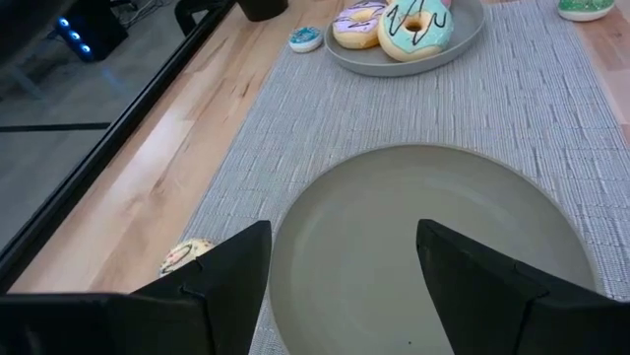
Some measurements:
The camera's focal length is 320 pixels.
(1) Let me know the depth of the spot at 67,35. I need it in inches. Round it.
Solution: The camera is 110 inches from the spot at 67,35.
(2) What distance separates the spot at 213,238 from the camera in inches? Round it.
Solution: Approximately 11 inches.
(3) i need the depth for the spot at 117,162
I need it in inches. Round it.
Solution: The spot at 117,162 sits about 16 inches away.
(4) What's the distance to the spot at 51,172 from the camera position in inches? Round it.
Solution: 78 inches from the camera.
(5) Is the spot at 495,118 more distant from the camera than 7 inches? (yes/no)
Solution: Yes
